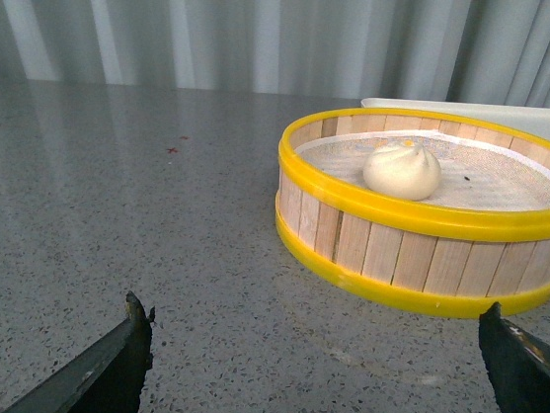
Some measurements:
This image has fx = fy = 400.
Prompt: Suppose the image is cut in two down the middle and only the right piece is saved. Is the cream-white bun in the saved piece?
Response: Yes

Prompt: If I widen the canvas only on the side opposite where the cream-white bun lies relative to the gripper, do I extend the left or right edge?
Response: Left

